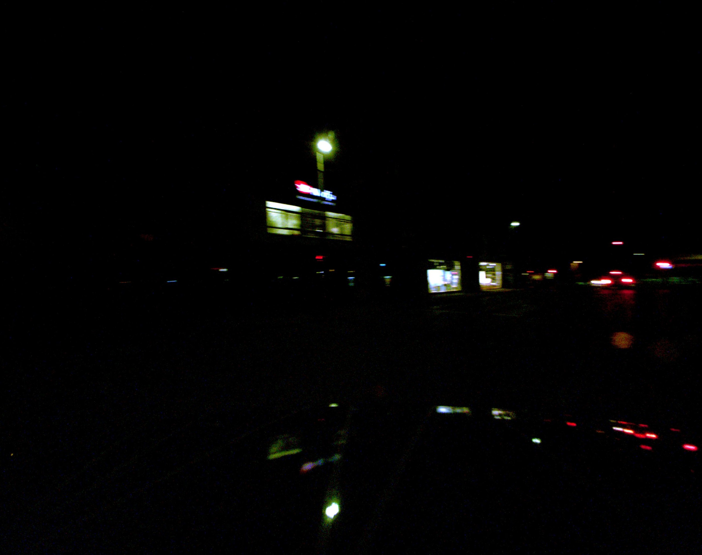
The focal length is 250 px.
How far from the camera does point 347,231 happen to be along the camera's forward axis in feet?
56.9

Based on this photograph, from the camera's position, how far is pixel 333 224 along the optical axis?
54.9 ft

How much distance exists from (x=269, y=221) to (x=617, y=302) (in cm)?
2018

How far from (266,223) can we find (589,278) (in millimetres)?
94807

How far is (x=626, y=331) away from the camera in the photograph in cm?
705

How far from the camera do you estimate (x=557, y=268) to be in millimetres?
54331

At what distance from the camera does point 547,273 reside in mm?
56303

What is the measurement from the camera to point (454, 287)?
27426mm

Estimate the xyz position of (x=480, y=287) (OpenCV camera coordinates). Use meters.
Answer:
(15.79, 0.93, 30.39)

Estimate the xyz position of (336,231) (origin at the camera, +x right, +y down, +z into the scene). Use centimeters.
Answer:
(-108, -337, 1703)

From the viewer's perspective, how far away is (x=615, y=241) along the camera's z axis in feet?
114

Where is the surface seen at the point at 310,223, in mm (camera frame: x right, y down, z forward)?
(-2662, -3611, 15695)

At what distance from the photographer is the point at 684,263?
3991 centimetres

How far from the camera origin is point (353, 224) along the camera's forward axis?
698 inches
